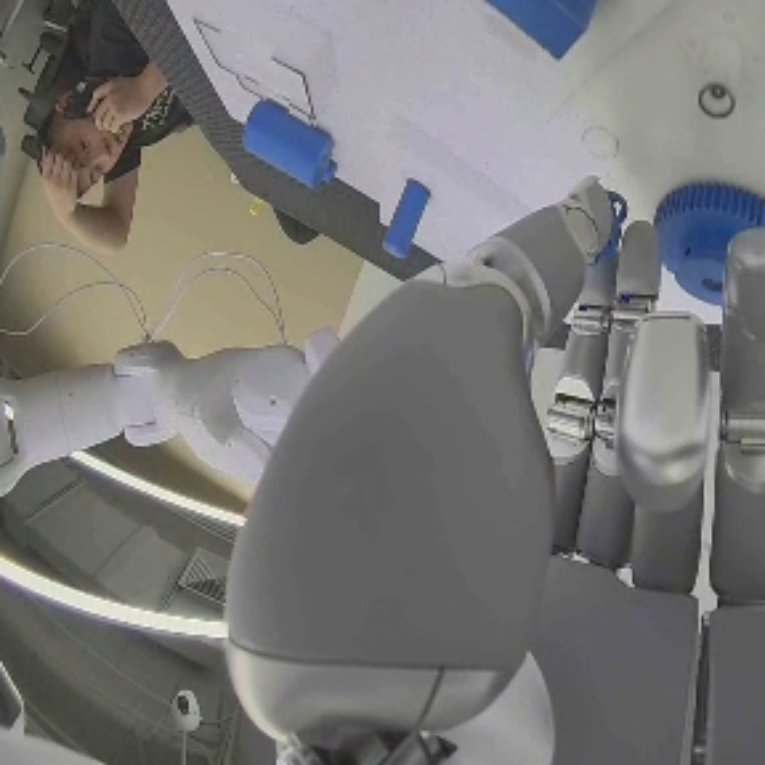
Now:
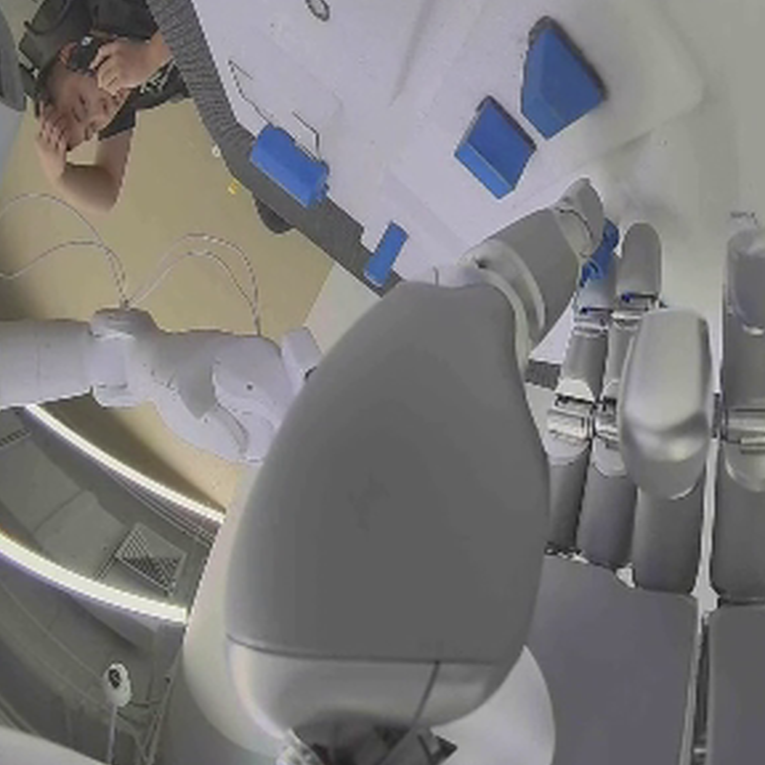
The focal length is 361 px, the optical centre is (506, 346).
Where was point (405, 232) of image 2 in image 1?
[425, 189]
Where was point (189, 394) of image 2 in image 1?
[213, 419]
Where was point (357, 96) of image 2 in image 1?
[344, 8]
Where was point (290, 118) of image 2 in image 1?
[272, 68]
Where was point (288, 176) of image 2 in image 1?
[285, 154]
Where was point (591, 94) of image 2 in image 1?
out of view
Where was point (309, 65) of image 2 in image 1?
out of view
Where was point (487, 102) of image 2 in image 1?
out of view
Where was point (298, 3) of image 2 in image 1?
out of view
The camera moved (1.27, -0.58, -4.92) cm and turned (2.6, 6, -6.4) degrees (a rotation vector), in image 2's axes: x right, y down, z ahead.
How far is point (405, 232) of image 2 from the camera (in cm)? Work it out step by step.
Same point in image 1: (425, 189)
Lens distortion: too large to triangulate
Depth ≈ 24.6 cm
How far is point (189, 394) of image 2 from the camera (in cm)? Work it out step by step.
Same point in image 1: (213, 419)
Lens distortion: too large to triangulate
Depth ≈ 28.5 cm
